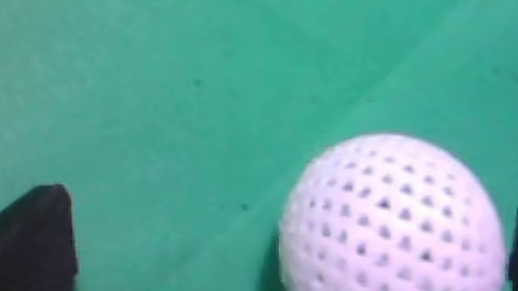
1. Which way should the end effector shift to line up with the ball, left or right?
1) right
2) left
1) right
